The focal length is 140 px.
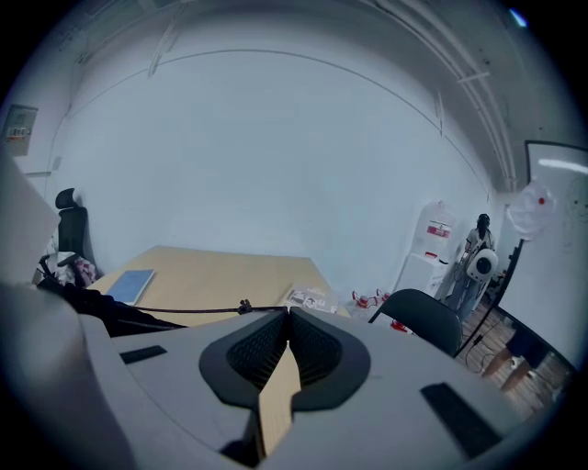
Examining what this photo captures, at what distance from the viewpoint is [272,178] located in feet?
2.29

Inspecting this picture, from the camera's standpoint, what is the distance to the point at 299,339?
87 mm

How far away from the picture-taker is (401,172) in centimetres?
77.3

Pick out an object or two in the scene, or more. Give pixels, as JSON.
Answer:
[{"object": "knotted cord", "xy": [244, 307]}, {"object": "bag", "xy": [88, 307]}]

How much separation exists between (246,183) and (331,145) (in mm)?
518

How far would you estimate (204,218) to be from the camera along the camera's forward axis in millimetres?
700

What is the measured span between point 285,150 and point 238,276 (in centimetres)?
66.7

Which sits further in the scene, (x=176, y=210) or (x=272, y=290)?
(x=176, y=210)

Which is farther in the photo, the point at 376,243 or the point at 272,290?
the point at 376,243

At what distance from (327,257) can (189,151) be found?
1.02m

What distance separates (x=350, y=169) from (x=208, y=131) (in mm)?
825

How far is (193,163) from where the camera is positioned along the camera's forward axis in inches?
23.93

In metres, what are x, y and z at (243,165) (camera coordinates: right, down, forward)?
(-0.254, -0.380, 0.664)

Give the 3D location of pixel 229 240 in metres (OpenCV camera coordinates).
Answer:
(-0.356, 0.020, 0.747)

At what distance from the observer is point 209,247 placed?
73.7 cm

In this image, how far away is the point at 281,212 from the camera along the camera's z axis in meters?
0.75

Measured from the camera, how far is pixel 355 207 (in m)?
0.78

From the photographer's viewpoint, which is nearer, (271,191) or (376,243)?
(271,191)
